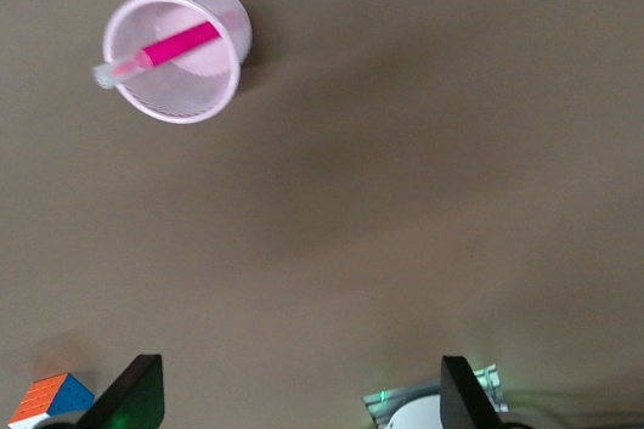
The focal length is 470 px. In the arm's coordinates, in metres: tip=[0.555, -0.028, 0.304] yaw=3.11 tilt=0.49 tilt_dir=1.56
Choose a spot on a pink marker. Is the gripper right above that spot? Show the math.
Pink marker: pixel (109, 73)
Where the gripper would land: (316, 68)
Error right in the picture ≈ -0.135 m
Error up in the picture ≈ 0.037 m
Picture right, in the arm's axes = (cos(yaw), sin(yaw)) = (cos(3.11), sin(3.11)) = (-1.000, 0.032)
Picture up, in the arm's axes = (-sin(yaw), cos(yaw)) = (-0.032, -1.000)
Move = error right × picture right + error up × picture up = -0.135 × (-1.000, 0.032) + 0.037 × (-0.032, -1.000) = (0.134, -0.041) m
New position = tip + move = (0.555, -0.028) + (0.134, -0.041) = (0.689, -0.069) m
Length of the move = √(0.134² + (-0.041)²) = 0.140 m
Lined up (within 0.02 m)? 0.140 ≥ 0.02, so no
